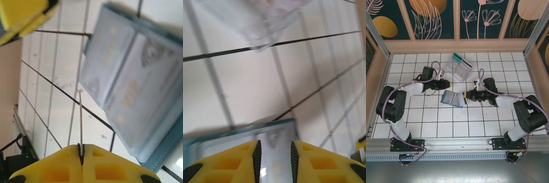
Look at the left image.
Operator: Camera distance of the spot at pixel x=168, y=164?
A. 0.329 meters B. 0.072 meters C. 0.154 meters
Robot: C. 0.154 meters
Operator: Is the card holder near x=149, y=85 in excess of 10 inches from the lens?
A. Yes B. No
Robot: B. No
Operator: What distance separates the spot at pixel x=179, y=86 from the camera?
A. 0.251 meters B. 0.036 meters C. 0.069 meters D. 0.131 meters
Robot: D. 0.131 meters
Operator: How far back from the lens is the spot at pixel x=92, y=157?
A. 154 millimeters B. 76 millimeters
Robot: B. 76 millimeters
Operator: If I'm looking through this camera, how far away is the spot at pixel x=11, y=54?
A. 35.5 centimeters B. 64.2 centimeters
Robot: B. 64.2 centimeters
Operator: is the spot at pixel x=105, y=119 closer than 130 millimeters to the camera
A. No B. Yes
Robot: A. No
